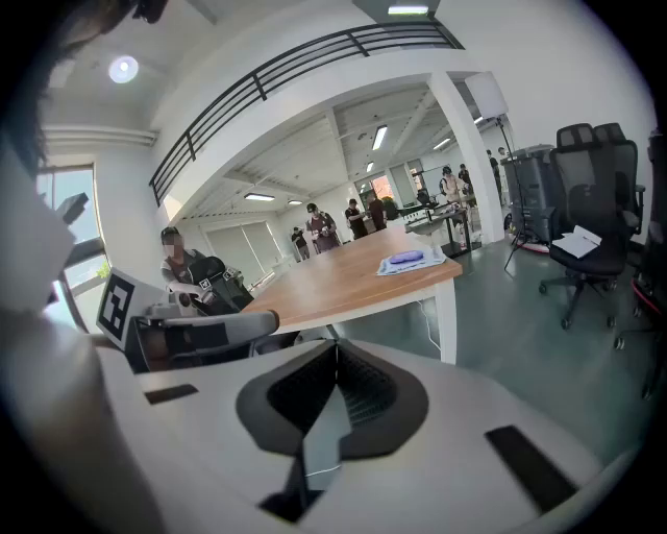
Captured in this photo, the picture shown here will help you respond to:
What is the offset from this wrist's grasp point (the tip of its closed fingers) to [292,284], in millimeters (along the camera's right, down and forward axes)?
(-242, 67, 784)

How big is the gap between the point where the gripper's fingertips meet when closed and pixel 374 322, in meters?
1.494

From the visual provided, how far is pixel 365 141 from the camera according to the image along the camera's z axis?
3382 mm

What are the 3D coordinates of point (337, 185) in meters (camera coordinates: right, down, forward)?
(0.067, -2.709, 5.120)

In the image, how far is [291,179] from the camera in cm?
409.6

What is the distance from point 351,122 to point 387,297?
336.8 cm

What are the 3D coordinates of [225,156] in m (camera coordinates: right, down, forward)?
(-1.527, -1.485, 1.686)

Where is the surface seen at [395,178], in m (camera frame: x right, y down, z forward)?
(2.133, -2.995, 4.994)

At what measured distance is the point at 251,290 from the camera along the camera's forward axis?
459.8 cm

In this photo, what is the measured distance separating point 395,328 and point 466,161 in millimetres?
2216

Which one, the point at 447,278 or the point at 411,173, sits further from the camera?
the point at 411,173

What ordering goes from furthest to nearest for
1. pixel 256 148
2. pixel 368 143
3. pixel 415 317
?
1. pixel 368 143
2. pixel 256 148
3. pixel 415 317

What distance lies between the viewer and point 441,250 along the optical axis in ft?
1.525

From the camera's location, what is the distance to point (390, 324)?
133.1cm

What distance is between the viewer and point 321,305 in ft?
1.716

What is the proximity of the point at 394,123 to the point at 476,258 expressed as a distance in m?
3.483

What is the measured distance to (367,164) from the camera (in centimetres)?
479.1

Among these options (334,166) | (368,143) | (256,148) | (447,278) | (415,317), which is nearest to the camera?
(447,278)

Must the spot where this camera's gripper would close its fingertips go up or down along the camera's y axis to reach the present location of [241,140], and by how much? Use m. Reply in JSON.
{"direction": "up", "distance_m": 1.696}

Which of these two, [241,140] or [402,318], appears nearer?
[402,318]

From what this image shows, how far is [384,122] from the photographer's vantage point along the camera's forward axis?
2509 millimetres

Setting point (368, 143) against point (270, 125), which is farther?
point (368, 143)

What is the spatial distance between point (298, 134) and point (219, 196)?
2307mm

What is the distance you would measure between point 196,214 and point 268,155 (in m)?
2.462

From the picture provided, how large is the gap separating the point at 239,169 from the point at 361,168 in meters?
3.974

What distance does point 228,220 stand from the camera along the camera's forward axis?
4387 millimetres

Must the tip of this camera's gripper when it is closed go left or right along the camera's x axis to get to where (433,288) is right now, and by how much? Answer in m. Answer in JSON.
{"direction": "right", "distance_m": 0.299}
